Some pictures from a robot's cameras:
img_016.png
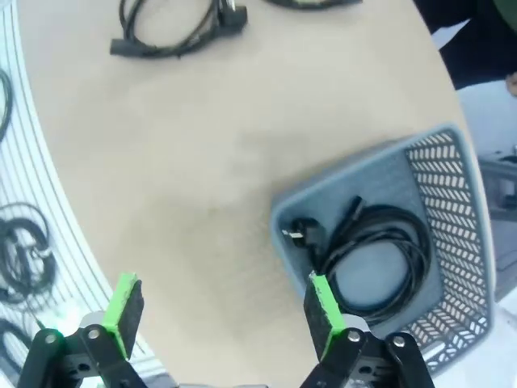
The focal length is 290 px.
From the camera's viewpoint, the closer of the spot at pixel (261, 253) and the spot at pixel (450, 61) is the spot at pixel (261, 253).
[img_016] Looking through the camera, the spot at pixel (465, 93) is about 48 in away.
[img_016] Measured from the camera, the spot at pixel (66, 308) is 21 in away.
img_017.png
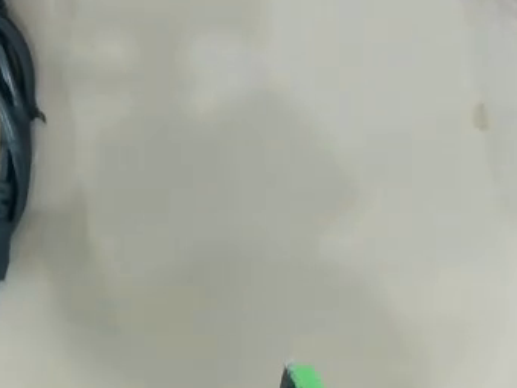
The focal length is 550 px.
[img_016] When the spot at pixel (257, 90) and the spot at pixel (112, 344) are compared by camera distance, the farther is the spot at pixel (257, 90).
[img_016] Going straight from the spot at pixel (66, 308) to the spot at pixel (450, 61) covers 46 in.
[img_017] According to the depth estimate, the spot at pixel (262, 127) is 9 in from the camera.
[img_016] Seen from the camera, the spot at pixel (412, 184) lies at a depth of 15 in.
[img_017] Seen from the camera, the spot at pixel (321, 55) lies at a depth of 9 in.
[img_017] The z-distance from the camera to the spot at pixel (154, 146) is 9 in.
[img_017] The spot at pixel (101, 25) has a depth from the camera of 9 in.
